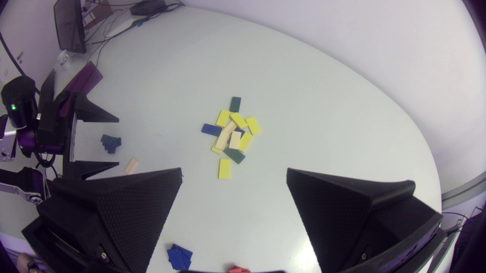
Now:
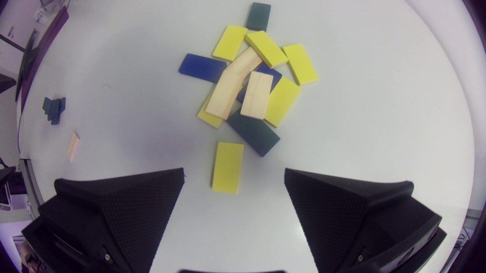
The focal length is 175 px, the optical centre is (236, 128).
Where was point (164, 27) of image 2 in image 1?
[190, 108]
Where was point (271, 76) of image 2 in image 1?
[240, 132]
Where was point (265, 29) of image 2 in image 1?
[238, 111]
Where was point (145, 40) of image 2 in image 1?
[180, 114]
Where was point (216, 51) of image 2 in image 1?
[217, 122]
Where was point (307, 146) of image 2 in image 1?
[257, 159]
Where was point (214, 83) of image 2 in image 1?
[217, 136]
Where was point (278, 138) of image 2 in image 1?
[245, 156]
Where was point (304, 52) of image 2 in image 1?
[255, 120]
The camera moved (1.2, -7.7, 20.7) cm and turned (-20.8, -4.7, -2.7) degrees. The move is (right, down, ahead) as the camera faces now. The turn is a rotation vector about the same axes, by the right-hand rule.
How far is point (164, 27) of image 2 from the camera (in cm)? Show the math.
Same point in image 1: (190, 108)
Lens distortion: too large to triangulate
Depth by eye ≈ 16.8 cm
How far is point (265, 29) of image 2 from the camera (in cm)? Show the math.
Same point in image 1: (238, 111)
Lens distortion: too large to triangulate
Depth by eye ≈ 15.3 cm
